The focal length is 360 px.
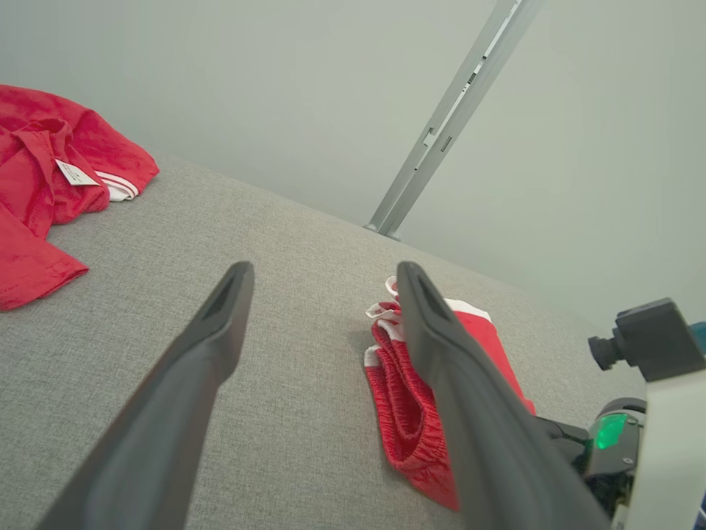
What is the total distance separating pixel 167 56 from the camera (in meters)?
0.626

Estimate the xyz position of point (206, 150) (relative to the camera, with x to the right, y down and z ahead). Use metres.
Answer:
(-0.316, -0.249, 0.740)

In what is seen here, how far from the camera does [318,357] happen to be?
29.1 centimetres

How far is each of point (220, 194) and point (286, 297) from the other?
0.580ft

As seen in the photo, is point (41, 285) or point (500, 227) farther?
point (500, 227)

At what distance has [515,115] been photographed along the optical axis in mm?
779

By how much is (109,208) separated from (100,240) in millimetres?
49

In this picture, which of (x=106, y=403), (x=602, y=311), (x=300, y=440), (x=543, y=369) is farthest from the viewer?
(x=602, y=311)

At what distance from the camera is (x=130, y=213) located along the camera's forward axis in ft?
1.021

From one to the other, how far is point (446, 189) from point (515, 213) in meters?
0.191

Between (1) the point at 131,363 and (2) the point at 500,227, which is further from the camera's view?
(2) the point at 500,227

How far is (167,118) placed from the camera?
690 mm

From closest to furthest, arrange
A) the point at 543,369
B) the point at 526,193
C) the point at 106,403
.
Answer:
the point at 106,403
the point at 543,369
the point at 526,193

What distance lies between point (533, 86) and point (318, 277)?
0.670 meters

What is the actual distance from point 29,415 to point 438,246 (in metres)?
0.883

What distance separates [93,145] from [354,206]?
597 mm

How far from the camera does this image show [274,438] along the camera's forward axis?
8.99 inches

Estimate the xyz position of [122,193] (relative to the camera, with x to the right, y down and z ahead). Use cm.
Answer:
(-21.9, -6.9, 31.8)

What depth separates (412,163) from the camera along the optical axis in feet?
2.681

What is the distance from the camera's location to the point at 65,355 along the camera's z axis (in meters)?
0.198

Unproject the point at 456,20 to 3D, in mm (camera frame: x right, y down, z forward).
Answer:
(191, -452, 660)

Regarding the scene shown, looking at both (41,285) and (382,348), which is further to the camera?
(382,348)

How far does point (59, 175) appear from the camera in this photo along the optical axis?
0.858ft
